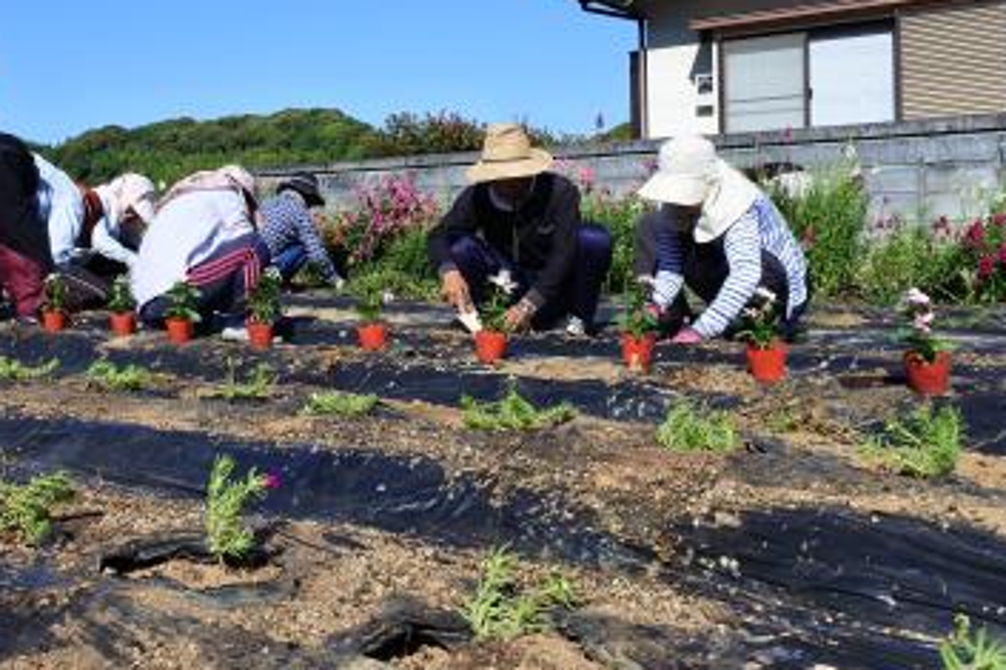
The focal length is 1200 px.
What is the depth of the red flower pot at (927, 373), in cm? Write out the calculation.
Opposite edges: (904, 368), (951, 368)
True span ≈ 14.4 cm
Apparent span = 951 - 904 = 47 px
Distance from the camera = focal length × true span / apparent span = 1200 × 14.4 / 47 = 367.7 cm
